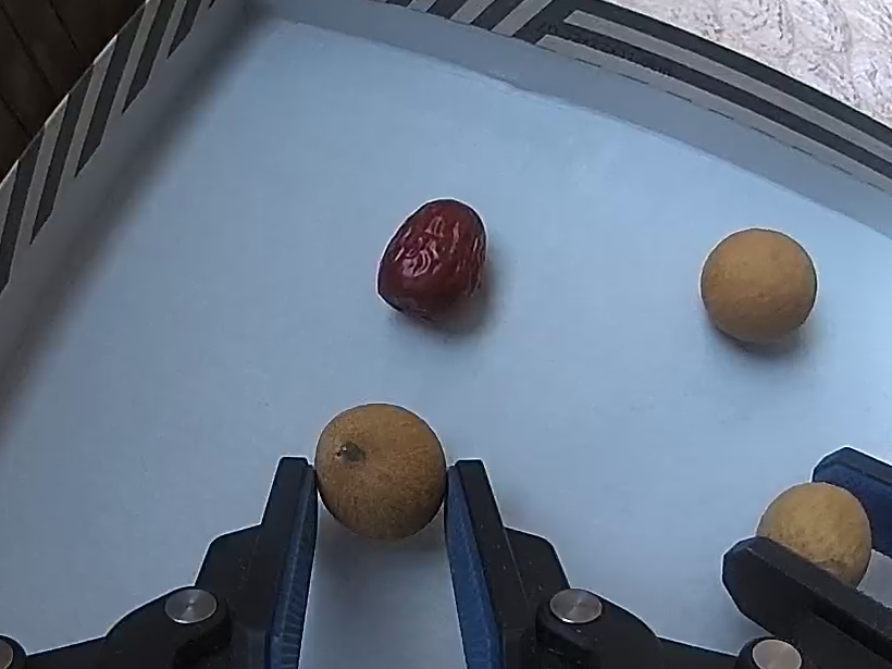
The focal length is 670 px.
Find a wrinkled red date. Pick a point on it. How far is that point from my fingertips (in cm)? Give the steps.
Where the fingertips would meet: at (374, 498), depth ≈ 13.1 cm
Wrinkled red date: at (436, 254), depth ≈ 13.9 cm
Forward = object depth - fingertip depth = 13.9 - 13.1 = 0.8 cm
Right of the fingertips ≈ 1.3 cm
Down from the fingertips ≈ -4.9 cm
Straight-line distance = √(forward² + right² + down²) = √(0.8² + 1.3² + (-4.9)²) = 5.1 cm
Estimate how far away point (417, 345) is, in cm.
15.0
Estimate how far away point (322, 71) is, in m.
0.182
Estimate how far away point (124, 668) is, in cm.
6.6
